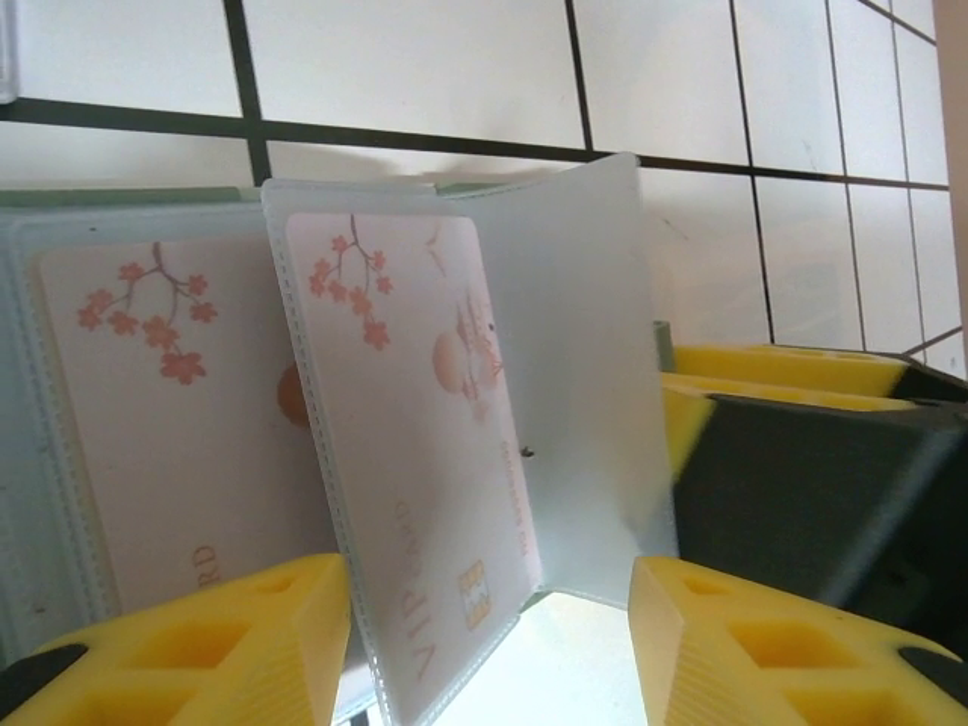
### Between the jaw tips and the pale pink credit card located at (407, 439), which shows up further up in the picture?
In the picture, the pale pink credit card located at (407, 439) appears further up.

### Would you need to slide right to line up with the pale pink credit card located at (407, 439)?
nope

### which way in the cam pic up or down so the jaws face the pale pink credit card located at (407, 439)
Going by the hand-eye camera, the hand must shift toward the pale pink credit card located at (407, 439) up.

